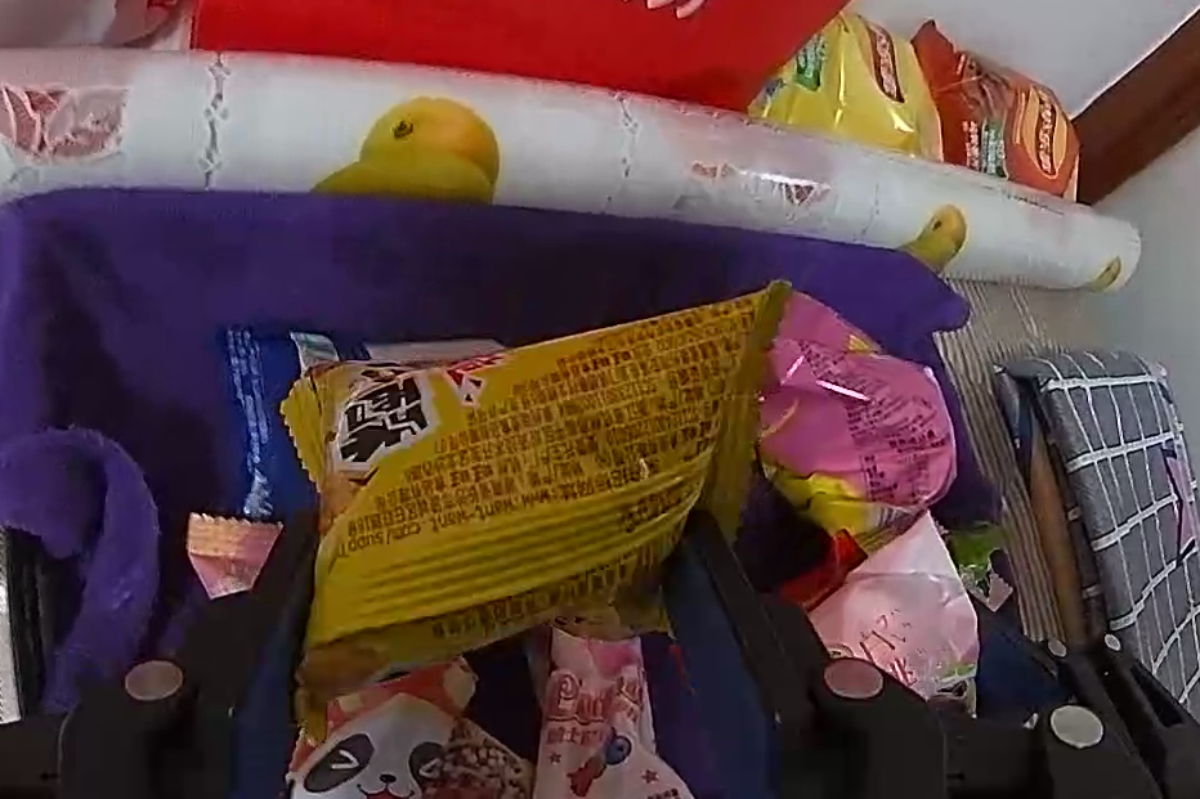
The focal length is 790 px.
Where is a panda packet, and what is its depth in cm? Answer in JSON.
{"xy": [395, 782], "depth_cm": 12.9}
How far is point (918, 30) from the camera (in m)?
0.441
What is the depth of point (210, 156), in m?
0.189
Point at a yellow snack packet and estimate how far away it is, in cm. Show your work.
Pixel: (502, 492)
Endpoints: (518, 349), (566, 617)
Size in the image = √((566 − 518)² + (617 − 349)²) = 272 px
Real size ≈ 3.6 cm
Distance = focal length × real size / size in the image = 790 × 3.6 / 272 = 10.5 cm
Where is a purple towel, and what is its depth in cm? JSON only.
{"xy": [74, 318], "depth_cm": 17.5}
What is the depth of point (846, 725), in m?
0.068
